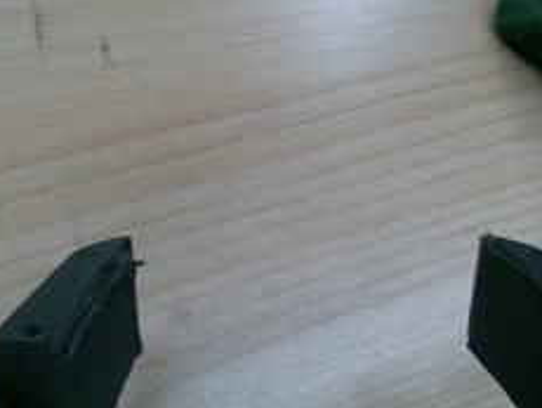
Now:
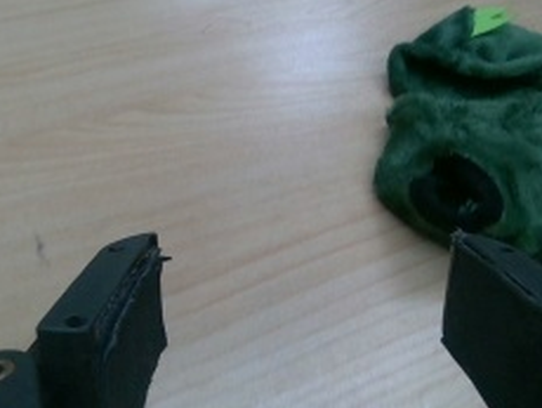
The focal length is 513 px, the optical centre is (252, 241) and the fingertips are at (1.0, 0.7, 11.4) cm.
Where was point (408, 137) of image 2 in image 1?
out of view
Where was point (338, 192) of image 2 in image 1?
[449, 26]
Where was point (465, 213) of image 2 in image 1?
out of view
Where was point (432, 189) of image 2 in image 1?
out of view
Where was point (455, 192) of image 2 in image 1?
out of view
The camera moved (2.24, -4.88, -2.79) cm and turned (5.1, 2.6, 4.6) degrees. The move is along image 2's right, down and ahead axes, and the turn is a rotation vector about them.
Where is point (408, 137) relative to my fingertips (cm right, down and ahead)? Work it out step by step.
In image 1: out of view, so can't triangulate
Depth by eye ≈ 23.5 cm
Right of the camera = (x − centre x) × depth / focal length = (408 − 252) × 23.5 / 513 = 7.1 cm
Down from the camera = (y − centre y) × depth / focal length = (137 − 241) × 23.5 / 513 = -4.8 cm
From the fingertips = (right, down, depth) − fingertips = (7.1, -4.8, 23.5) − (1.0, 0.7, 11.4) = (6.1, -5.5, 12.1) cm
Is that point where the fingertips would close? no
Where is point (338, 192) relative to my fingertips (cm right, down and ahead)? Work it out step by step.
In image 1: (449, 26)
Lens distortion: small
Corrected for the turn = (449, 26) rotated by (-5.1, -2.6, -4.6) degrees = (402, 67)
Parallax in y = 67 − 192 = -125 px
Pixels from centre = 67 − 241 = -174 px
Depth = (focal length × move down − pixels from centre × move ahead) / parallax = (513 × (-4.88) − (-174) × (-2.79)) / (-125) = (-2503.44 − 485.46) / (-125) = -2988.9 / (-125) = 23.9 cm
Right of the camera = (x − centre x) × depth / focal length = (338 − 252) × 23.9 / 513 = 4.0 cm
Down from the camera = (y − centre y) × depth / focal length = (192 − 241) × 23.9 / 513 = -2.3 cm
From the fingertips = (right, down, depth) − fingertips = (4.0, -2.3, 23.9) − (1.0, 0.7, 11.4) = (3.0, -3.0, 12.5) cm
Is that point where the fingertips would close? no
